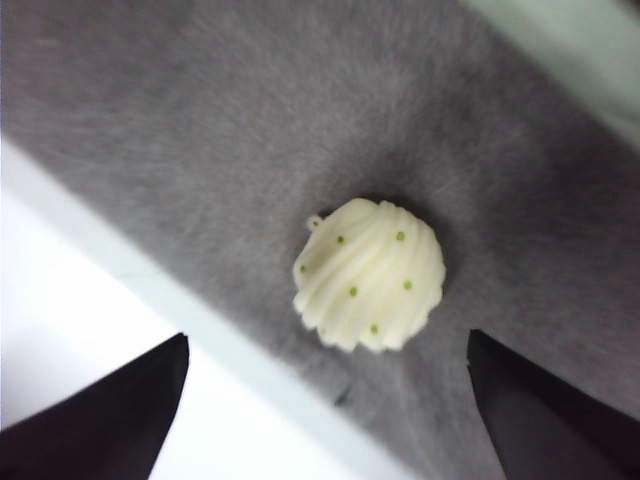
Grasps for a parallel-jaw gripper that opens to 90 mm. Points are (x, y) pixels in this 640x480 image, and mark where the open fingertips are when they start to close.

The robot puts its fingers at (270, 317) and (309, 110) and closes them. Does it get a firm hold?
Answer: No

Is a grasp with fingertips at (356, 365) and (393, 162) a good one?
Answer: Yes

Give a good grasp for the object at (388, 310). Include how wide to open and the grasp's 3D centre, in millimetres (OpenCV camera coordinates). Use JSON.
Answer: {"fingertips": [[269, 279], [466, 254]], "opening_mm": 77, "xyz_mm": [15, 11, 174]}

